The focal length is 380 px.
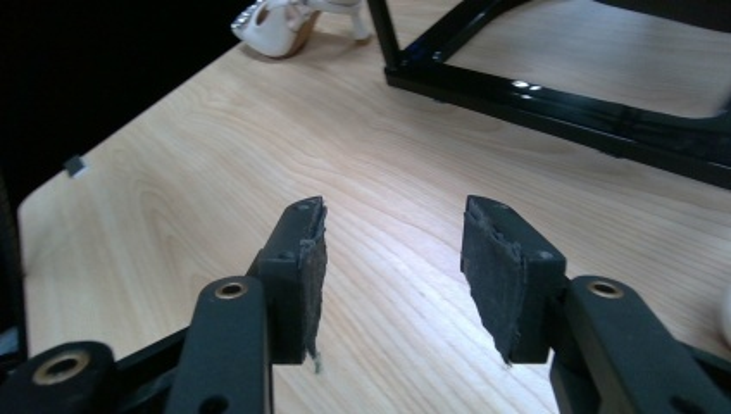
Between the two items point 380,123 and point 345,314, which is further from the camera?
point 380,123

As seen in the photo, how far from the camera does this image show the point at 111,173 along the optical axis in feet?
1.361

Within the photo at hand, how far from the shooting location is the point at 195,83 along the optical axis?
492mm

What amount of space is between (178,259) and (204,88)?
10.67 inches

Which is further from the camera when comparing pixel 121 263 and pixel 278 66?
pixel 278 66

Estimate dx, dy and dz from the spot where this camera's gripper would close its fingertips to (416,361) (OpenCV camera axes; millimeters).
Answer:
(16, 69, 69)

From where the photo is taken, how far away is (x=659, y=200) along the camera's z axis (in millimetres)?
190

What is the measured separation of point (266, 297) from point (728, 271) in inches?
7.81

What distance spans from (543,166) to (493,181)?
0.101ft

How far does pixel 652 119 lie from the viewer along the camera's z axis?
208 mm

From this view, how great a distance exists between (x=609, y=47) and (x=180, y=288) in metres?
0.358

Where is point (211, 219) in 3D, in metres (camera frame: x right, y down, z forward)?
(-0.124, 0.011, 0.303)

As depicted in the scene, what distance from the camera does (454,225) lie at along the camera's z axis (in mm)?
223

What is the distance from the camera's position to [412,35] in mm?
378

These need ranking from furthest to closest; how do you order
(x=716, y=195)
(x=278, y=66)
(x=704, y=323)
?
(x=278, y=66) > (x=716, y=195) > (x=704, y=323)

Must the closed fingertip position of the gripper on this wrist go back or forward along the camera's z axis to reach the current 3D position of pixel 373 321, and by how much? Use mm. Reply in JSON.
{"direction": "forward", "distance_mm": 90}

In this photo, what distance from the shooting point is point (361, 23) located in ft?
1.272

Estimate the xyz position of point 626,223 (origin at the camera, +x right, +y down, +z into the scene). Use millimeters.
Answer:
(133, 9, 189)

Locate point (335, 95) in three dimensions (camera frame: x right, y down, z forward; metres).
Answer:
(-0.028, -0.106, 0.357)

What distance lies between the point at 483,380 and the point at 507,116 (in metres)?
0.173

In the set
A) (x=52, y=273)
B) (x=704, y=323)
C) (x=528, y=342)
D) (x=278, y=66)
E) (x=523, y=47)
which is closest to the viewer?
(x=528, y=342)

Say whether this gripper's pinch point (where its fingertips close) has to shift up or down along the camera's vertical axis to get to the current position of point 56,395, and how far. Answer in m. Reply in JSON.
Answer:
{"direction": "down", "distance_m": 0.018}

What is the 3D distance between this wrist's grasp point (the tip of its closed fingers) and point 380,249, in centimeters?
12.0

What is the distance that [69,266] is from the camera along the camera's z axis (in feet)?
1.085

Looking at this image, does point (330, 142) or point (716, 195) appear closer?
point (716, 195)

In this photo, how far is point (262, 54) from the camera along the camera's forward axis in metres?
0.455

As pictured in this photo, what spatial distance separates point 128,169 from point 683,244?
473 mm
